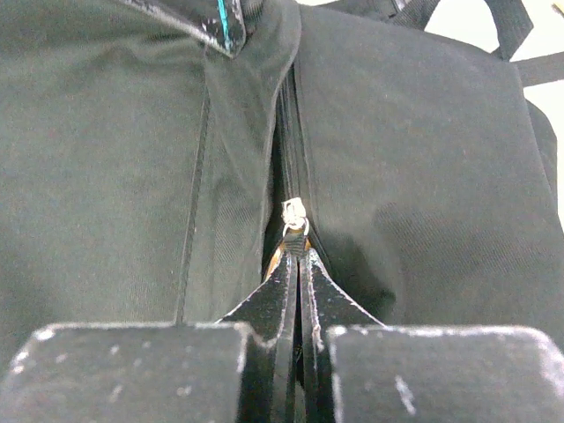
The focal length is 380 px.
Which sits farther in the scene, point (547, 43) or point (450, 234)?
point (547, 43)

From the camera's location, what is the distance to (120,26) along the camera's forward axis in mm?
191

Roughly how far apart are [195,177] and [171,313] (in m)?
0.064

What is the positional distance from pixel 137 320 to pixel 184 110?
0.104m

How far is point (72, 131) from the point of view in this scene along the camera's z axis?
7.60 inches

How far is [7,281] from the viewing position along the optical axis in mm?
179

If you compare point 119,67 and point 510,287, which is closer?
point 510,287

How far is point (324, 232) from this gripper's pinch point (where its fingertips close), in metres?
0.014

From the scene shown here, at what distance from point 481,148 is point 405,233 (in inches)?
2.54

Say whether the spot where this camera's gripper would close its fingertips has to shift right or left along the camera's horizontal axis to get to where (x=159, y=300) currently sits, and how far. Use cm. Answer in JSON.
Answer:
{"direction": "left", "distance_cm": 6.3}

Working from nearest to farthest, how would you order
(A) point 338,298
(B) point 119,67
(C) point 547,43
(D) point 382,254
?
1. (A) point 338,298
2. (D) point 382,254
3. (B) point 119,67
4. (C) point 547,43

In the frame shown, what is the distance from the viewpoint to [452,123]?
183 millimetres

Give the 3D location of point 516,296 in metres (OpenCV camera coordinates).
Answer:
(0.104, 0.038, 0.161)

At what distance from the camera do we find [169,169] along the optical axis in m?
0.191

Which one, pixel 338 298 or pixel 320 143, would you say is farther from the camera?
pixel 320 143

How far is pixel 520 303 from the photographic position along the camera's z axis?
161 mm

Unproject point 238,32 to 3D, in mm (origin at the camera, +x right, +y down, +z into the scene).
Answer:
(-20, -83, 178)

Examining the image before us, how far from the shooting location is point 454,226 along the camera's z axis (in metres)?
0.162

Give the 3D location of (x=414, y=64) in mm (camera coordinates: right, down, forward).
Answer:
(69, -76, 194)

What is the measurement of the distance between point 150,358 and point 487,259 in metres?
0.164

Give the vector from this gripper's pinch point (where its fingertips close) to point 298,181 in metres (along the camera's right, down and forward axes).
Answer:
(0.000, -0.030, 0.009)

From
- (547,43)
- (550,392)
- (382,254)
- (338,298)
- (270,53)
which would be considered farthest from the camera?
(547,43)

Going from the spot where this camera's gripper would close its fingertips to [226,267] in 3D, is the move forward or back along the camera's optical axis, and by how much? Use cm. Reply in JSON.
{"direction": "forward", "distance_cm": 2.2}

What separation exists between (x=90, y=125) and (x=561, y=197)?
35.6cm

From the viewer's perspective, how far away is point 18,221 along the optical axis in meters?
0.184

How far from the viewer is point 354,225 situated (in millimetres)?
152

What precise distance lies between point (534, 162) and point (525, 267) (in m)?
0.056
